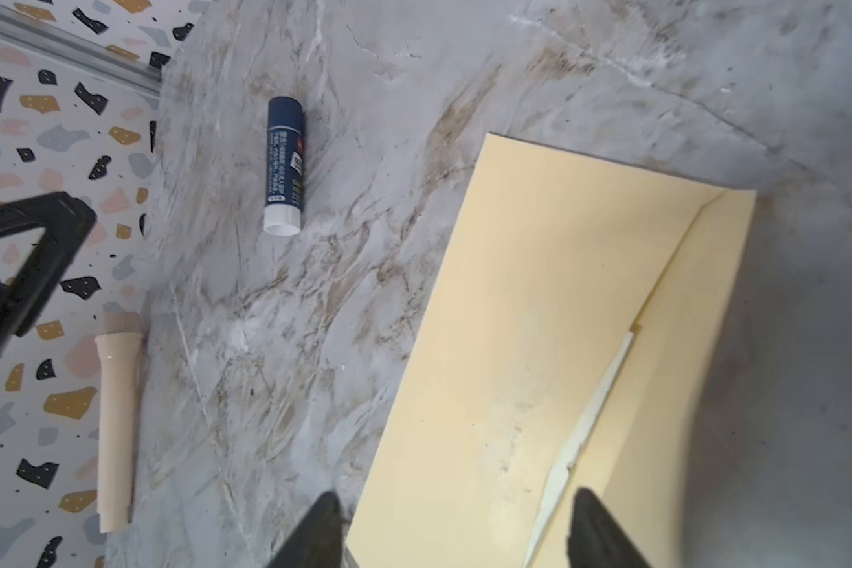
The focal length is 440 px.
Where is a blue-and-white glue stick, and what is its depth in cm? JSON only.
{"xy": [286, 118], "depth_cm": 33.0}
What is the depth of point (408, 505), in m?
0.215
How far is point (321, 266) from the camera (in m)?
0.301
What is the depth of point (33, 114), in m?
0.622
